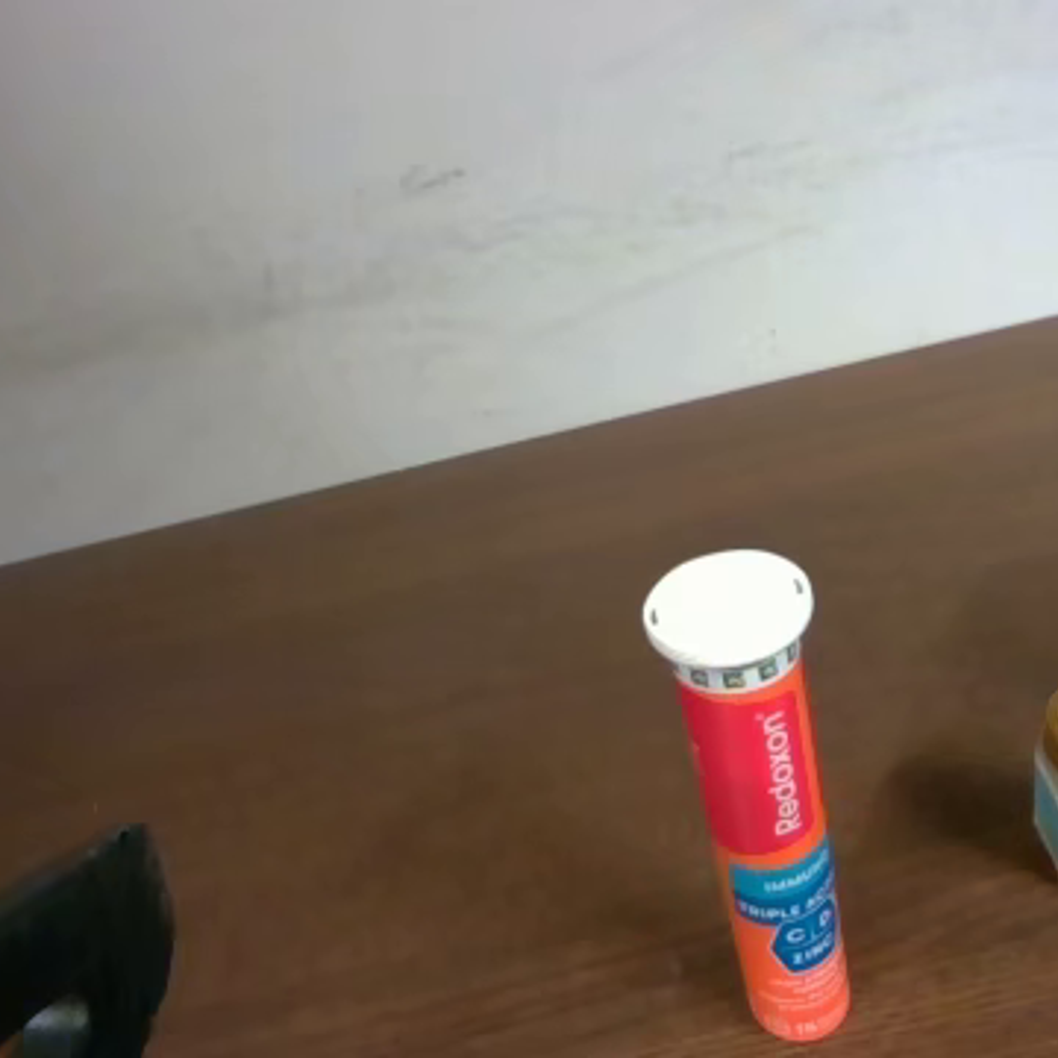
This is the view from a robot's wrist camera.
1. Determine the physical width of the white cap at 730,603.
The white cap at 730,603: about 3.2 centimeters.
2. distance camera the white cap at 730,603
The camera is 18.3 centimeters from the white cap at 730,603.
